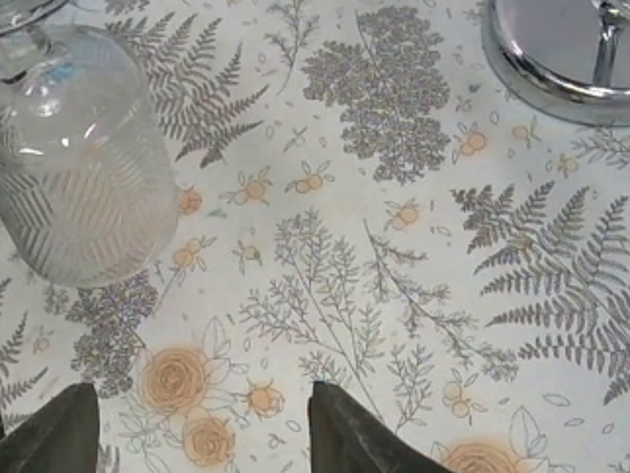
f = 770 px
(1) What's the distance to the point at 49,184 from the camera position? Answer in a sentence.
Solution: Looking through the camera, the point at 49,184 is about 242 millimeters away.
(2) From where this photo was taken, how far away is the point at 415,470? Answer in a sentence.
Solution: The depth of the point at 415,470 is 100 millimeters.
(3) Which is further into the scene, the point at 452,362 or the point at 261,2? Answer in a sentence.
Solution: In terms of distance to the camera, between the point at 452,362 and the point at 261,2 the larger belongs to the point at 261,2.
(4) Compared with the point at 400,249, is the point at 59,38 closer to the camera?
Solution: Yes
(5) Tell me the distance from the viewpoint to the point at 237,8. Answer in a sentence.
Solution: The point at 237,8 has a depth from the camera of 545 millimeters.
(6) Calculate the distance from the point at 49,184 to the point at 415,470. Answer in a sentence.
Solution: The point at 49,184 and the point at 415,470 are 179 millimeters apart.
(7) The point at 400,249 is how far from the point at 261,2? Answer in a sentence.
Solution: The actual distance between the point at 261,2 and the point at 400,249 is close to 213 millimeters.
